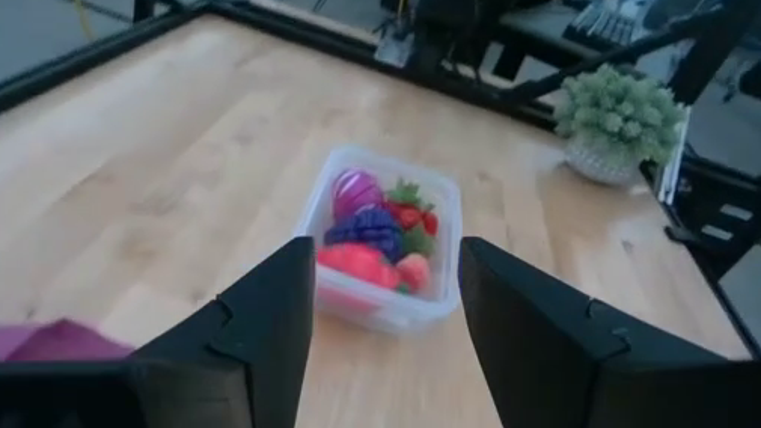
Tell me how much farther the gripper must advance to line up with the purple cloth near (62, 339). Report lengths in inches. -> Around 4.9 inches
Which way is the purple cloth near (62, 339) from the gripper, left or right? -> Left
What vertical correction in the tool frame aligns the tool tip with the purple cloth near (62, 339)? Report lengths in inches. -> Down: 4.8 inches
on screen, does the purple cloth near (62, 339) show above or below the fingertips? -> Below
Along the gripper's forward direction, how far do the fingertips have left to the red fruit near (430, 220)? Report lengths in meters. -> Around 0.286 meters
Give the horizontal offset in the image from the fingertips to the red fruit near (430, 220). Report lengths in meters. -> Right: 0.061 meters
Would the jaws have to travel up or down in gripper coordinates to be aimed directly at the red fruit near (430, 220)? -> Down
